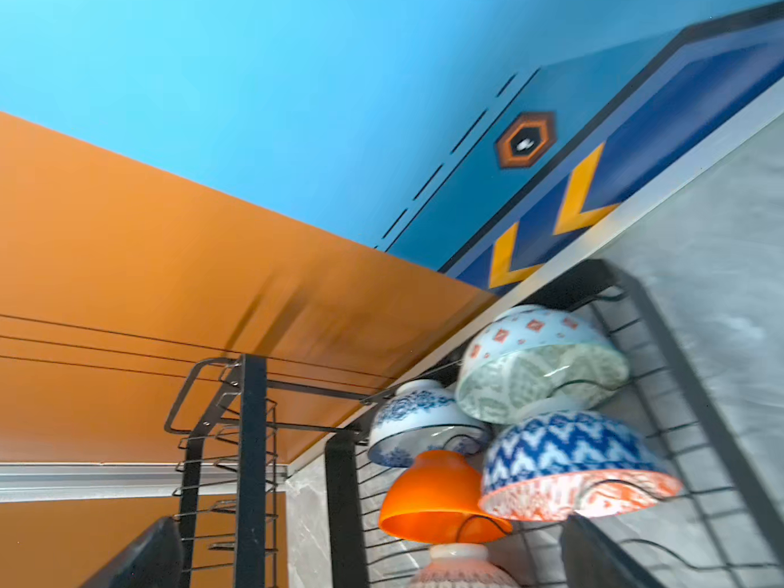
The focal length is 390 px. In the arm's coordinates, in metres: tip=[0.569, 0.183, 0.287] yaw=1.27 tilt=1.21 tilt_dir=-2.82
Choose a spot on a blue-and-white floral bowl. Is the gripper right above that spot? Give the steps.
Blue-and-white floral bowl: at (567, 463)
Going straight down, the gripper lands at: (739, 506)
Offset right in the image ≈ -0.036 m
Offset up in the image ≈ 0.021 m
Image right, in the arm's axes = (cos(yaw), sin(yaw)) = (cos(1.27), sin(1.27)) = (0.296, 0.955)
Image up, in the arm's axes = (-sin(yaw), cos(yaw)) = (-0.955, 0.296)
Move = offset right * image right + offset up * image up = -0.036 * (0.296, 0.955) + 0.021 * (-0.955, 0.296) = (-0.031, -0.028) m
Goal = tip + move = (0.569, 0.183) + (-0.031, -0.028) = (0.538, 0.155) m
Distance to move = sqrt((-0.031)^2 + (-0.028)^2) = 0.042 m
Lined up (within 0.02 m)? 0.042 >= 0.02, so no
